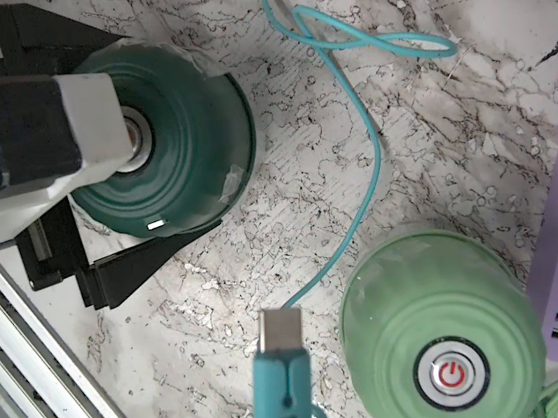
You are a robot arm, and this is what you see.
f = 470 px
Give the depth of the dark green grinder seen at [171, 150] relative to the camera. Answer: 19.5 cm.
Where along the depth axis is the spot at pixel [330, 187], counting from the camera? Answer: 30.0 cm.
In terms of distance from the camera, does the mint green grinder seen at [441, 346] exceed the teal plug seen at [282, 369]? True or false? Answer: True.
Estimate the real-world distance between the teal plug seen at [282, 369] and the dark green grinder seen at [171, 150]. Answer: 13.4 cm.
For this image, determine the depth of the spot at pixel [202, 183]. Answer: 20.1 cm.
